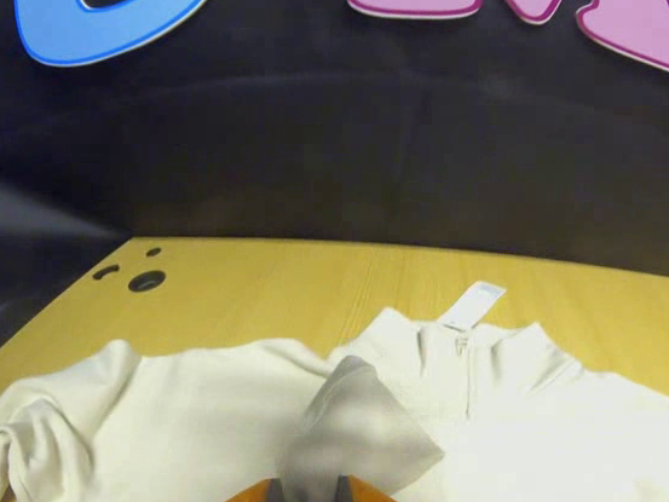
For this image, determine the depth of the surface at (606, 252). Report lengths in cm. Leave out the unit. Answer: 46.1
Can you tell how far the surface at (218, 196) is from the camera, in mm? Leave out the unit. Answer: 499
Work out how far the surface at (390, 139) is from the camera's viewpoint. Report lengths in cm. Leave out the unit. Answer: 41.0
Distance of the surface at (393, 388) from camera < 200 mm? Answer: No
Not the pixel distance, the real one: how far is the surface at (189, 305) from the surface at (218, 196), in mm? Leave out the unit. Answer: 170
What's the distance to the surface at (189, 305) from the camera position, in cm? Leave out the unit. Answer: 43.1
